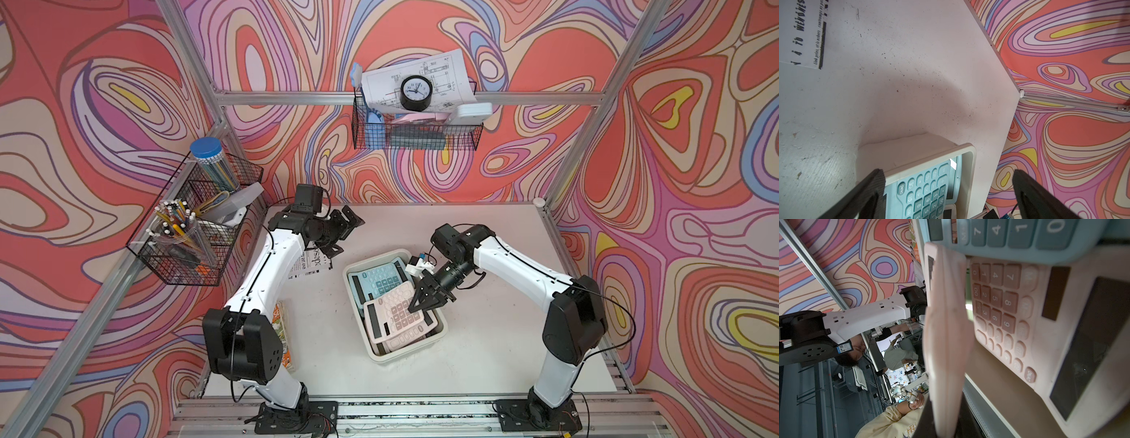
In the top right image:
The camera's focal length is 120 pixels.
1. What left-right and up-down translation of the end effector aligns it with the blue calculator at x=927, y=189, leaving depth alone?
left 47 mm, down 119 mm
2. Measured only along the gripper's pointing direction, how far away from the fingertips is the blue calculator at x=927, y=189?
about 63 mm
